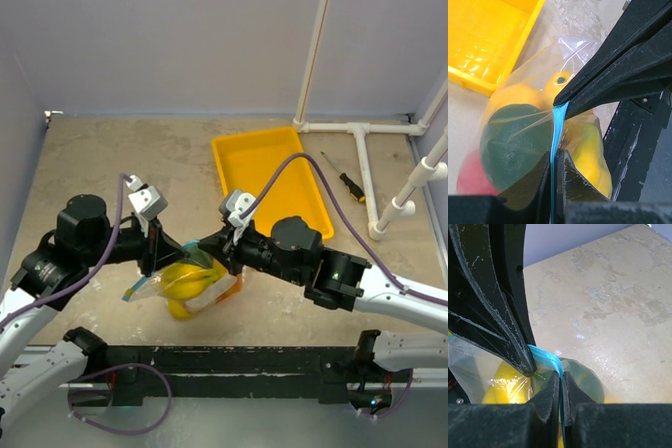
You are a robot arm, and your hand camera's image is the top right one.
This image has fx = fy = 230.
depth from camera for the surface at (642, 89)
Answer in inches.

approximately 6.1 in

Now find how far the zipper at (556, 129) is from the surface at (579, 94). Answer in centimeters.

approximately 2.4 cm

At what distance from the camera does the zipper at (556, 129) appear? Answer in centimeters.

approximately 13.2 cm

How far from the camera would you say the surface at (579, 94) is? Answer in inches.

approximately 5.2 in

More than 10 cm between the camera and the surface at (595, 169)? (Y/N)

Y

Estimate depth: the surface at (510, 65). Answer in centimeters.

approximately 39.0 cm

